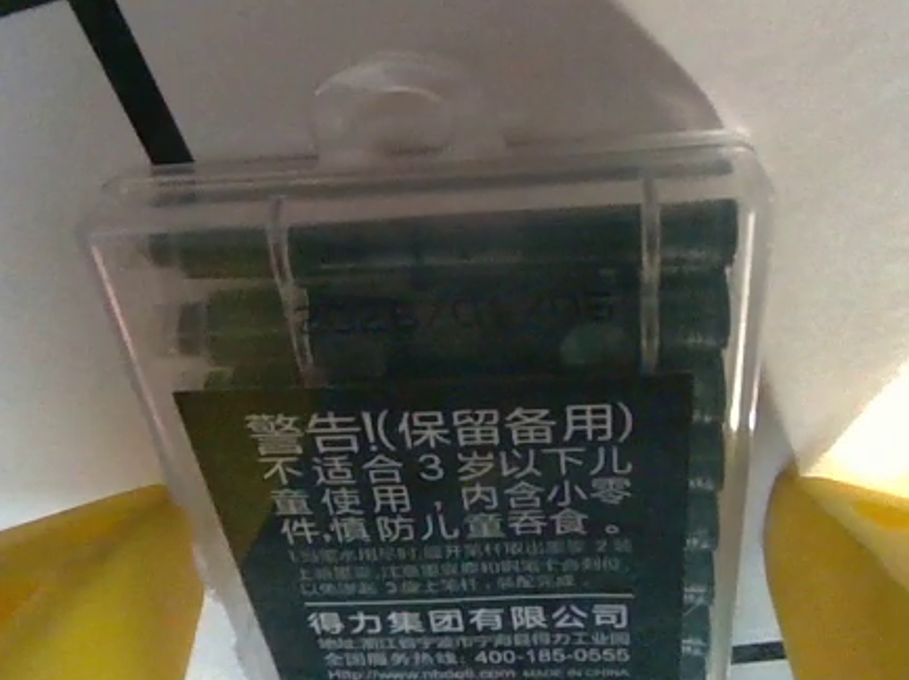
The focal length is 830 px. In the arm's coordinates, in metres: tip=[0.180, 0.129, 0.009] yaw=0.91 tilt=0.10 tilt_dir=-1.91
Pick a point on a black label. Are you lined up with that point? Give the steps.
Black label: at (464, 443)
Where the gripper would land: (481, 526)
Error right in the image ≈ 0.000 m
Error up in the image ≈ 0.021 m
Image right, in the arm's axes = (cos(yaw), sin(yaw)) = (cos(0.91), sin(0.91)) = (0.614, 0.790)
Image up, in the arm's axes = (-sin(yaw), cos(yaw)) = (-0.790, 0.614)
Move = error right * image right + error up * image up = 0.000 * (0.614, 0.790) + 0.021 * (-0.790, 0.614) = (-0.017, 0.013) m
Target = tip + move = (0.180, 0.129) + (-0.017, 0.013) = (0.163, 0.142) m
Length of the move = sqrt((-0.017)^2 + 0.013^2) = 0.021 m
Lined up (within 0.02 m)? 0.021 >= 0.02, so no
